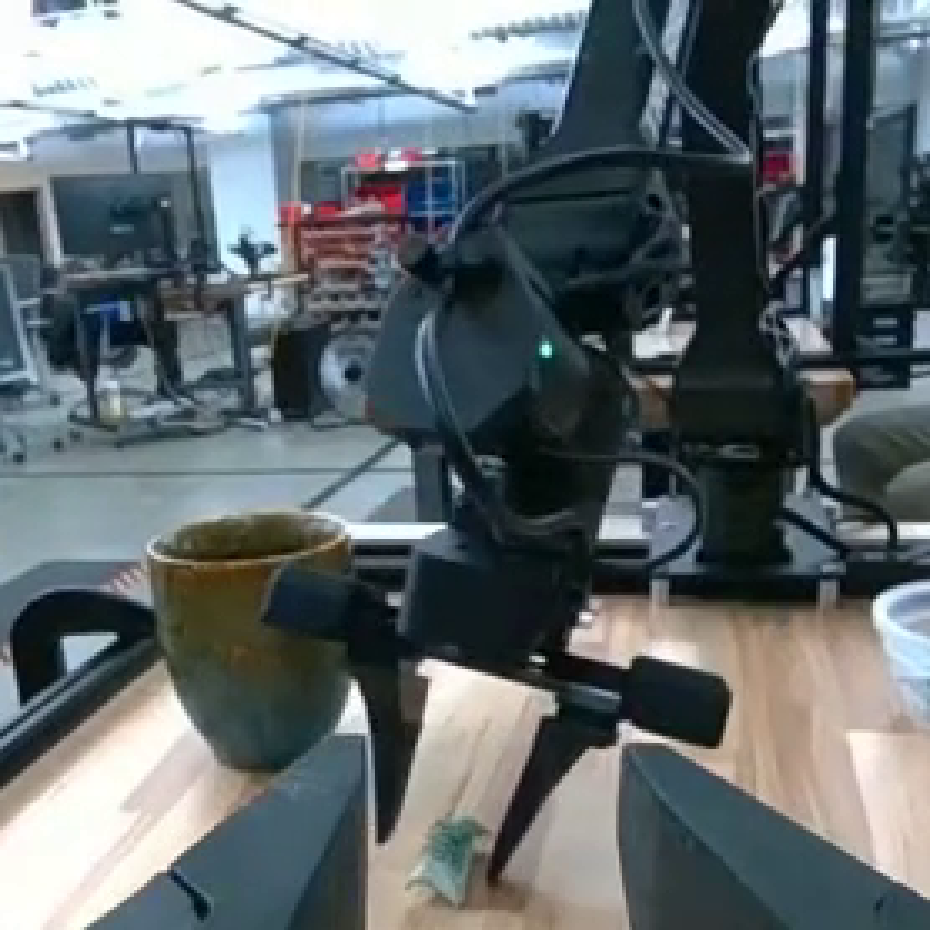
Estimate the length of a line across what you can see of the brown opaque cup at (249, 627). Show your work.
True size ≈ 13.2 cm
Endpoints: (249, 516), (249, 771)
Size in pixels = 771 - 516 = 255 px
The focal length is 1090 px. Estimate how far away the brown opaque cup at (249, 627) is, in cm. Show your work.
Distance from the camera = focal length · true size / size in pixels = 1090 · 13.2 / 255 = 56.4 cm
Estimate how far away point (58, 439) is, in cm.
554.8
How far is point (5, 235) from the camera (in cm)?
521.4
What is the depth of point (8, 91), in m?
5.09
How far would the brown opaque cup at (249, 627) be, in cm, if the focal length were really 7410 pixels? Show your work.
Distance from the camera = focal length · true size / size in pixels = 7410 · 13.2 / 255 = 383.6 cm
